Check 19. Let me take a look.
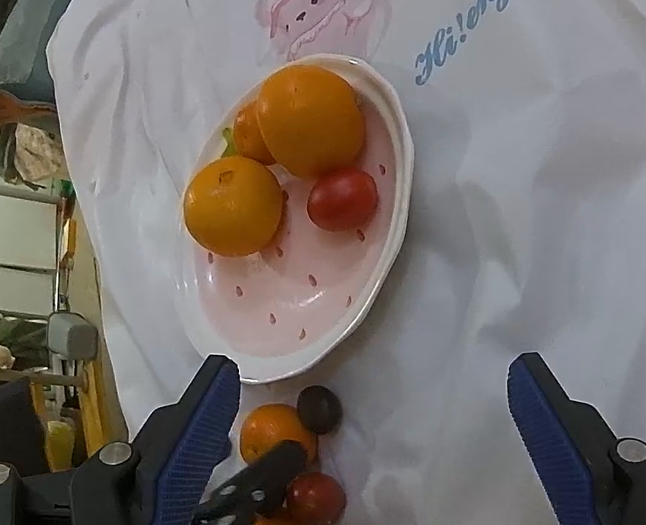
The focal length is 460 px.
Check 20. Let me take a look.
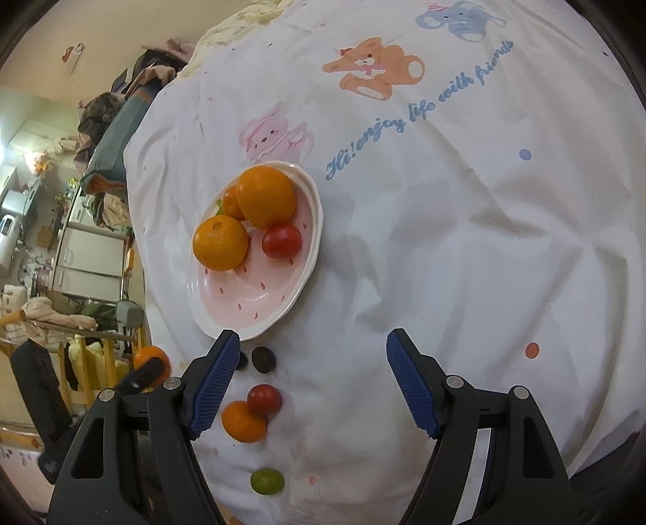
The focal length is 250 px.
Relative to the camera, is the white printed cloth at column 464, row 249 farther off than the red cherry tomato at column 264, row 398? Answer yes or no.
No

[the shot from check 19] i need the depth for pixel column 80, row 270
Around 211.0 cm

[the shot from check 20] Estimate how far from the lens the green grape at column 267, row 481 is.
Around 16.3 cm

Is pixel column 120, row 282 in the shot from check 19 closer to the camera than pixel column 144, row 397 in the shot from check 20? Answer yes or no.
No

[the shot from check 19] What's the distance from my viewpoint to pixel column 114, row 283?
Around 37.0 cm

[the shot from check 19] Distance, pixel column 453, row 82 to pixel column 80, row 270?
Around 232.0 cm

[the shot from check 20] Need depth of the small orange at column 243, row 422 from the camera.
Around 18.9 cm

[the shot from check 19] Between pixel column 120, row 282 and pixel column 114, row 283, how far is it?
Around 0.7 cm

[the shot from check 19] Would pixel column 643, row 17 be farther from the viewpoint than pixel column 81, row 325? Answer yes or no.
No

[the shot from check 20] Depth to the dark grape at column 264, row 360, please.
Around 21.2 cm

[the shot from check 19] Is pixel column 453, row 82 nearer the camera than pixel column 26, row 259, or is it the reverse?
Pixel column 453, row 82

